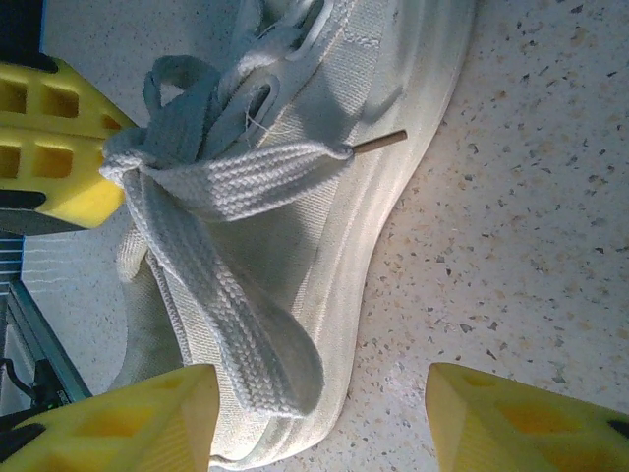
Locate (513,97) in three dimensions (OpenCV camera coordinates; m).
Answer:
(0.067, -0.049, 0.130)

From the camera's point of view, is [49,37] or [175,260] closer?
[175,260]

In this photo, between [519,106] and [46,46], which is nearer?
[519,106]

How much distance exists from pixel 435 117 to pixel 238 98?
0.233 feet

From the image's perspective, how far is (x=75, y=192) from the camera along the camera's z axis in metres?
0.12

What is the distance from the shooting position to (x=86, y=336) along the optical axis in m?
0.39

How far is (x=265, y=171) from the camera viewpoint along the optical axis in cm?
10.6

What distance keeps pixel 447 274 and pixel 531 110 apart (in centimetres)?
6.3

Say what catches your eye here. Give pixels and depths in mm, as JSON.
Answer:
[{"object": "thin aglet", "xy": [378, 144], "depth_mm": 121}]

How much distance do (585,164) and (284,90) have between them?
95 mm

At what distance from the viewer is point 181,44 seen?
0.896 ft

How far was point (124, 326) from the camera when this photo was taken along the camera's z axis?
13.11 inches

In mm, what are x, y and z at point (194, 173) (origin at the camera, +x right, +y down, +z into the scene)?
(-33, -18, 104)

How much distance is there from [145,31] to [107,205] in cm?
24.3

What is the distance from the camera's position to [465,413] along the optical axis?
0.230ft

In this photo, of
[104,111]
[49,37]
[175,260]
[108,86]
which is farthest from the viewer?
[49,37]

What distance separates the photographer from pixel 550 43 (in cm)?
12.3

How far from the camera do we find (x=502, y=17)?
0.434 ft
